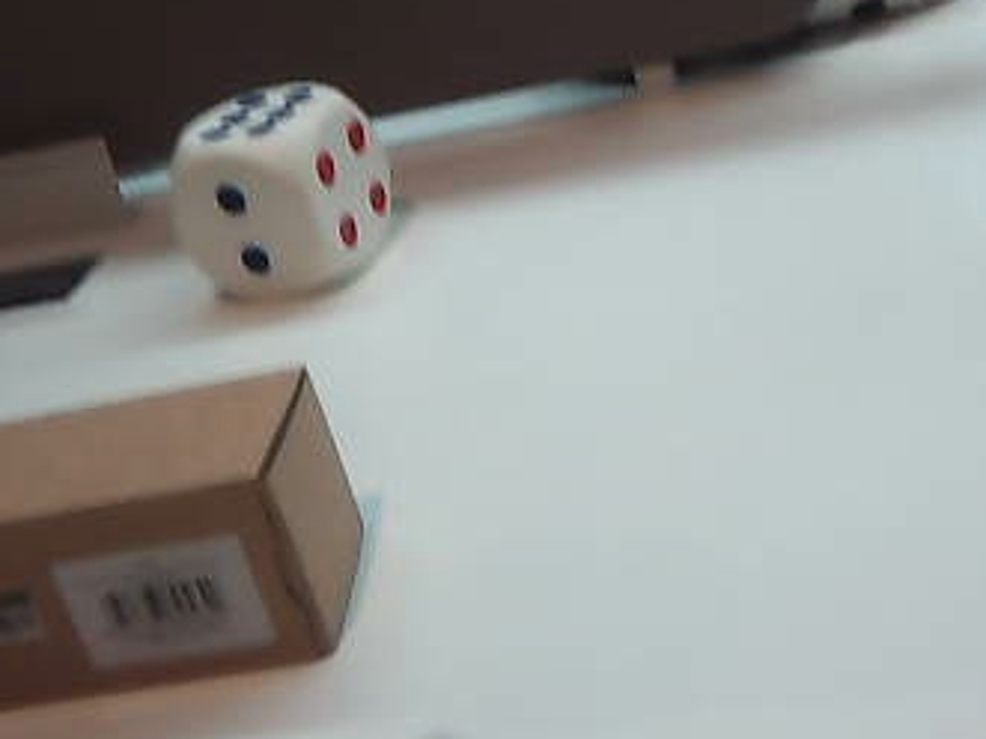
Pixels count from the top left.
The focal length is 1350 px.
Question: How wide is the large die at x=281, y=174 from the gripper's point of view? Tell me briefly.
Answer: The large die at x=281, y=174 is approximately 0.106 m in width.

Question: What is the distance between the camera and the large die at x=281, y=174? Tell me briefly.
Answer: Measured from the camera, the large die at x=281, y=174 is 0.626 m away.

